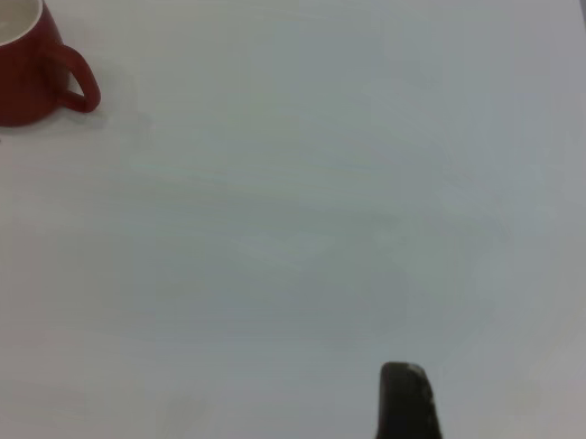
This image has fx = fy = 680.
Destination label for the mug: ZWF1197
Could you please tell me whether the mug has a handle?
Yes, it does.
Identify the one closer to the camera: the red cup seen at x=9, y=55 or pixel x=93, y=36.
The red cup seen at x=9, y=55.
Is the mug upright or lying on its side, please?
Upright.
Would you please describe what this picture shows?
A dark red mug with a pale interior sits at the upper left of a mostly bare, pale surface, with a black object, likely part of the gripper, at the bottom edge.
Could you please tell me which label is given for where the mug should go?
The mug should go to the place labelled ZWF1197.
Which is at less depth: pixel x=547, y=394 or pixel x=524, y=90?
Pixel x=547, y=394.
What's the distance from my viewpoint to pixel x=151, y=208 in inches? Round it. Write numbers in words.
Twenty inches.
